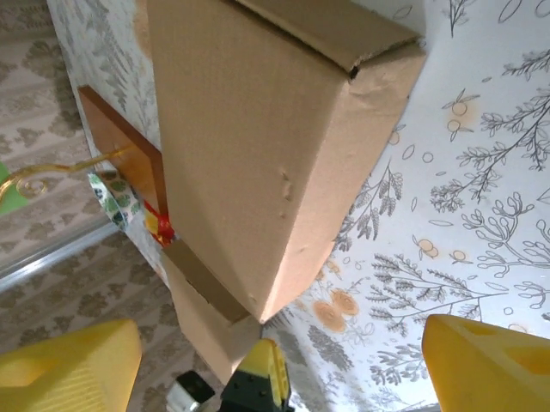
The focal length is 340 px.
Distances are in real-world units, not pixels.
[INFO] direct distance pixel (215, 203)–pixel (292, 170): 4.4 inches.
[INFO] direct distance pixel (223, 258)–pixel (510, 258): 9.0 inches.
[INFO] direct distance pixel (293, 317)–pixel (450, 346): 13.4 inches.
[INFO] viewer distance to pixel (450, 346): 3.1 inches.
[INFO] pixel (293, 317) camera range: 15.9 inches.
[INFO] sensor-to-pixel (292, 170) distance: 7.2 inches.
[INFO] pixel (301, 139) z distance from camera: 6.5 inches.
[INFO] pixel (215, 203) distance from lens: 10.8 inches.
